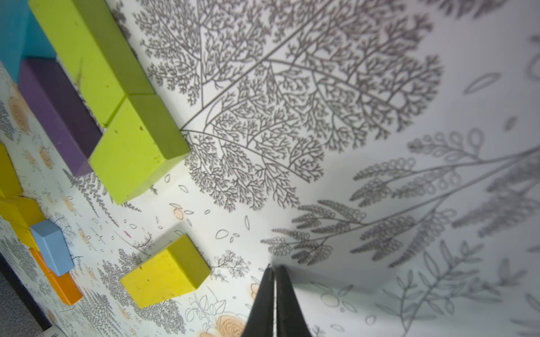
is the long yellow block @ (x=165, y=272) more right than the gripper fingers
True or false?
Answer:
false
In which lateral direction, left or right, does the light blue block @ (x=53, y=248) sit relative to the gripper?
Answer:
left
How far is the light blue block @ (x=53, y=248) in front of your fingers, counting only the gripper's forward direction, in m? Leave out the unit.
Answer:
0.089
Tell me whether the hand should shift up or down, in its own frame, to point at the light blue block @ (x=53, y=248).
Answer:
down
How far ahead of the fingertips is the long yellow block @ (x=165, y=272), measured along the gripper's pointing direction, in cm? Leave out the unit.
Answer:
1.5
